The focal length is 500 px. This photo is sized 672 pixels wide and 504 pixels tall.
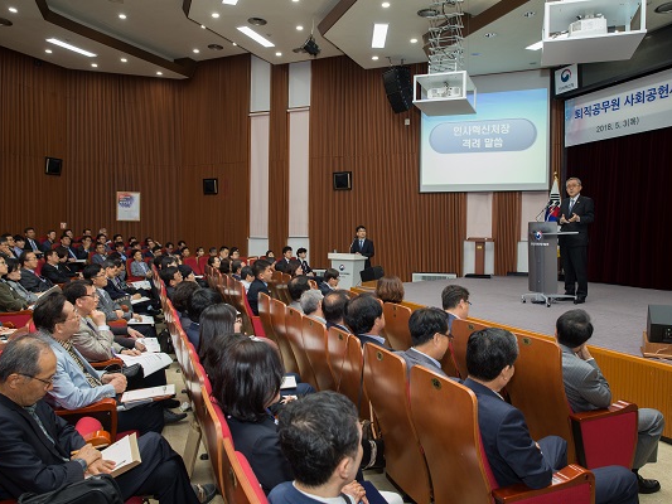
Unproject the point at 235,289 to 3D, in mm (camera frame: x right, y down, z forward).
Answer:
(-1133, 418, 5686)

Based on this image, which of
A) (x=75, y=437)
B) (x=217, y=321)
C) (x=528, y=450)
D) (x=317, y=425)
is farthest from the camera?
(x=217, y=321)

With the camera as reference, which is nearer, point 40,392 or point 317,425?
point 317,425

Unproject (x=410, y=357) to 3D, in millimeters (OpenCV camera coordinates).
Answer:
(367, 518, 2483)

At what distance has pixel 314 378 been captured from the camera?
11.0 ft

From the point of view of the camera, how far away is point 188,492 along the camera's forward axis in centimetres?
216

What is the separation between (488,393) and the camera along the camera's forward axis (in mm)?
1939

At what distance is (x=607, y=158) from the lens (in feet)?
28.7

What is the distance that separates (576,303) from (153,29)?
34.4 ft

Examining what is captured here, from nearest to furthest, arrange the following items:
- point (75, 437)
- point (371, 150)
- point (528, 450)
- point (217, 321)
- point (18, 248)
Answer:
point (528, 450) < point (75, 437) < point (217, 321) < point (18, 248) < point (371, 150)

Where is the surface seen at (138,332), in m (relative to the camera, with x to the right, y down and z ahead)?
(-1.74, 0.70, 4.46)

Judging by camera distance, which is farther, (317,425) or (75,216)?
(75,216)

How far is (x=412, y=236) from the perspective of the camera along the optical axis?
10900 mm

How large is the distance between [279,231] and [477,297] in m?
6.68

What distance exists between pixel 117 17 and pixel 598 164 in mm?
10031

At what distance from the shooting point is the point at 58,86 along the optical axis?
503 inches

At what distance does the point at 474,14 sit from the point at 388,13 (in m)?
1.47

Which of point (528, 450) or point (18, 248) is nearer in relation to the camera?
point (528, 450)

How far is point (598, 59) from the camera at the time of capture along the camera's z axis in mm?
5125

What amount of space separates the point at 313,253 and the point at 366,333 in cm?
865

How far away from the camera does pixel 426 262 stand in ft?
35.4

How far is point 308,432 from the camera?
1293 millimetres

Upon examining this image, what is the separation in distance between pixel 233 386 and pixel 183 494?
724mm
